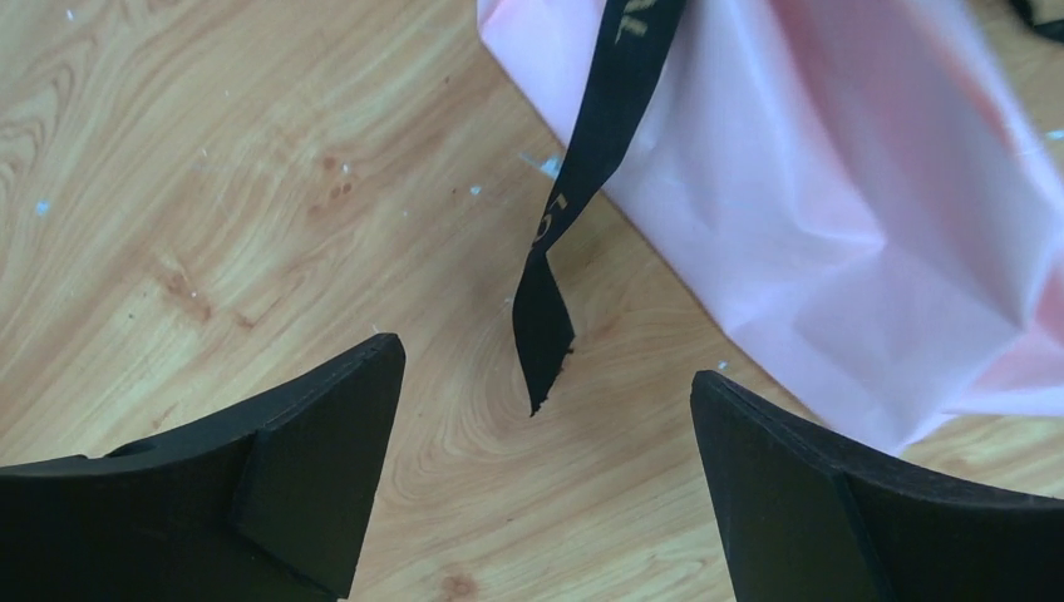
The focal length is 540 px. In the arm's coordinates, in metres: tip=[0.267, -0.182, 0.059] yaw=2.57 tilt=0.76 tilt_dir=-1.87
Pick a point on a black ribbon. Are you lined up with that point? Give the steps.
Black ribbon: pixel (626, 30)
Spot straight below the gripper: (570, 342)
Gap right in the image ≈ 0.019 m
Gap up in the image ≈ 0.091 m
Image right, in the arm's axes = (cos(yaw), sin(yaw)) = (cos(2.57), sin(2.57)) = (-0.841, 0.541)
Image up, in the arm's axes = (-sin(yaw), cos(yaw)) = (-0.541, -0.841)
Move = gap right × image right + gap up × image up = 0.019 × (-0.841, 0.541) + 0.091 × (-0.541, -0.841) = (-0.065, -0.066) m
New position = tip + move = (0.267, -0.182) + (-0.065, -0.066) = (0.202, -0.248) m
Distance to move = √((-0.065)² + (-0.066)²) = 0.093 m
Lined up (within 0.02 m)? 0.093 ≥ 0.02, so no
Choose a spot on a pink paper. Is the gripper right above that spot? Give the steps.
Pink paper: pixel (836, 184)
Spot straight below the gripper: (570, 342)
Gap right in the image ≈ 0.074 m
Gap up in the image ≈ 0.052 m
Image right, in the arm's axes = (cos(yaw), sin(yaw)) = (cos(2.57), sin(2.57)) = (-0.841, 0.541)
Image up, in the arm's axes = (-sin(yaw), cos(yaw)) = (-0.541, -0.841)
Move = gap right × image right + gap up × image up = 0.074 × (-0.841, 0.541) + 0.052 × (-0.541, -0.841) = (-0.090, -0.004) m
New position = tip + move = (0.267, -0.182) + (-0.090, -0.004) = (0.177, -0.186) m
Distance to move = √((-0.090)² + (-0.004)²) = 0.090 m
Lined up (within 0.02 m)? 0.090 ≥ 0.02, so no
